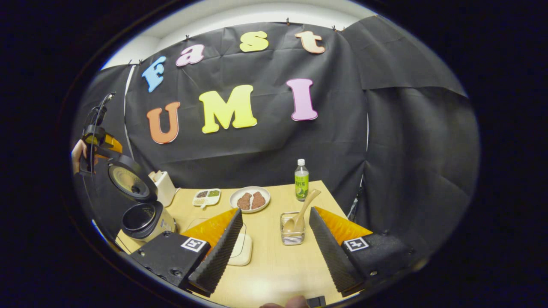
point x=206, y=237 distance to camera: 7.6cm
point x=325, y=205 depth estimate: 54.2cm
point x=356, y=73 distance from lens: 70.7cm
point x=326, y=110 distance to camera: 80.3cm
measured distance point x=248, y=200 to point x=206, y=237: 58.6cm
